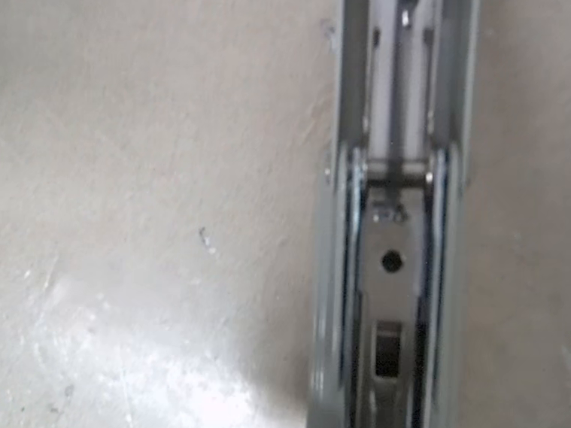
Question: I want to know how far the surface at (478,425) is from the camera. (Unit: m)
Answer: 0.119 m.

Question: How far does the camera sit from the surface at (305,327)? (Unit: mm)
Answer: 124 mm.

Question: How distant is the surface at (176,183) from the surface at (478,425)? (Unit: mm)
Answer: 91 mm.

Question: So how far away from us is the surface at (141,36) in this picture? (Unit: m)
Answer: 0.124 m.

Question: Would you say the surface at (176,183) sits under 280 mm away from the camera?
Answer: Yes.

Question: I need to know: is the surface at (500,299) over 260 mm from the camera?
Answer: No.

